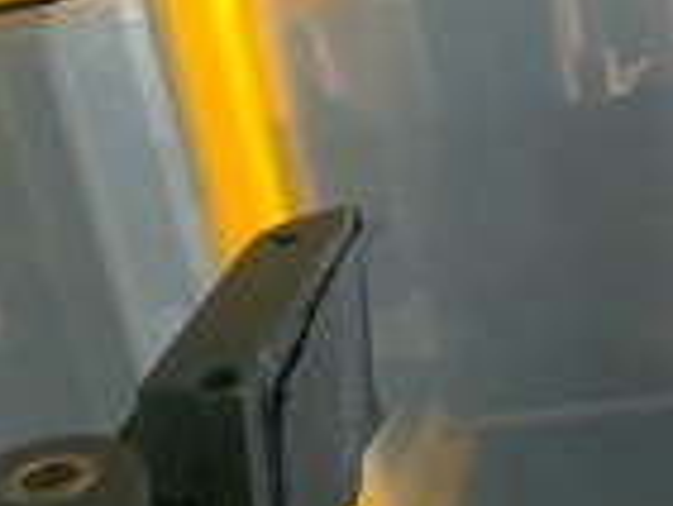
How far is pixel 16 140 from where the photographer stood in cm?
19.4

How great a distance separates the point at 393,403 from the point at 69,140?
0.07 metres

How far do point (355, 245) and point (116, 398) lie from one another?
0.350 feet

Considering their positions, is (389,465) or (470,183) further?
(389,465)

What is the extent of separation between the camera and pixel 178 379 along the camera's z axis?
8.0 centimetres

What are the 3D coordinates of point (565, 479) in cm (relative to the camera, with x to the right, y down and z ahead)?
(4.2, 4.1, 18.3)

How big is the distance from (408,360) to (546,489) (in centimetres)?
3.5

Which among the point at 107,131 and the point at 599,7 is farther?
the point at 107,131

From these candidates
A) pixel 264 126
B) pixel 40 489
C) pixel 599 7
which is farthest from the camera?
pixel 264 126

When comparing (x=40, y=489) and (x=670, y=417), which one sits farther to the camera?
(x=670, y=417)

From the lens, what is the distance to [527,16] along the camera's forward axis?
0.533 ft

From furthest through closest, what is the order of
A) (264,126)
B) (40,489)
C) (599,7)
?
(264,126) > (599,7) > (40,489)

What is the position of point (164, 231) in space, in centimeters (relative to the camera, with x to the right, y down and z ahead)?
(-2.8, -0.4, 18.6)

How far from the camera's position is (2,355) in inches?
8.22

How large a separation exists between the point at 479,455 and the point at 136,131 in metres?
0.08

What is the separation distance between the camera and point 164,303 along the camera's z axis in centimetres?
19.1

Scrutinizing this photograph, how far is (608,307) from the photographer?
6.75 inches

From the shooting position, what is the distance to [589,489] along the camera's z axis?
0.597ft

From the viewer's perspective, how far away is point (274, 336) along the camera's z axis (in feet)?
0.28

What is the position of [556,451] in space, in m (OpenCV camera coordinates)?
(0.040, 0.036, 0.182)

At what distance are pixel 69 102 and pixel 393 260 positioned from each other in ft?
0.20

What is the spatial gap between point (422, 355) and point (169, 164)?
5.4cm

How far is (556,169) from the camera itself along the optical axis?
6.61 inches
